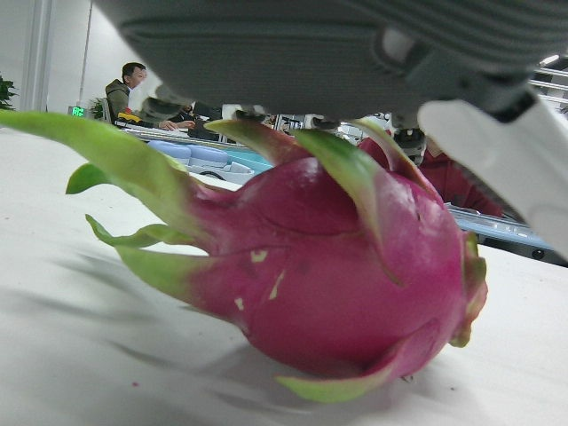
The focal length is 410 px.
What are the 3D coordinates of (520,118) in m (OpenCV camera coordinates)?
(0.045, -0.018, 0.078)

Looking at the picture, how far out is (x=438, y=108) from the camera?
0.084 m

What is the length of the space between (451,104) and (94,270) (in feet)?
0.776

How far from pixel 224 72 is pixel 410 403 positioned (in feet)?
0.555

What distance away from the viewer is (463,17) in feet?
0.207

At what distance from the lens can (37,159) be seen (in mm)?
547

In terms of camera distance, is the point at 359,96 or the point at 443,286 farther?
the point at 443,286

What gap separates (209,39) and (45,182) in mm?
431

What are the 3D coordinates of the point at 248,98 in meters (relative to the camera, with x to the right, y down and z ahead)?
(-0.009, -0.027, 0.097)

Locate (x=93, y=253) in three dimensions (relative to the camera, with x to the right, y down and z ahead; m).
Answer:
(-0.130, 0.029, 0.279)

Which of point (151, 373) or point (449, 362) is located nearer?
point (151, 373)

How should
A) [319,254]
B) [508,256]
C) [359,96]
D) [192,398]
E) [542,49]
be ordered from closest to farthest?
[542,49]
[359,96]
[319,254]
[192,398]
[508,256]

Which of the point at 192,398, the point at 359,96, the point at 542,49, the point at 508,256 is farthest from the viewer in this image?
the point at 508,256

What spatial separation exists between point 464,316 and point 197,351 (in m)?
0.119

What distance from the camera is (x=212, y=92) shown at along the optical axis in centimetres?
9.6

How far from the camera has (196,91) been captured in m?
0.096

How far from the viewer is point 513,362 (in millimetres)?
250

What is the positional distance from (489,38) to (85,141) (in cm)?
13.3

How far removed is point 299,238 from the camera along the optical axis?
0.436 feet

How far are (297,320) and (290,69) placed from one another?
84mm

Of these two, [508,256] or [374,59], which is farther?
[508,256]

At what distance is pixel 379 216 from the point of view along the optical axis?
12.9 cm

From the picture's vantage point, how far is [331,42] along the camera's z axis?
0.077 meters
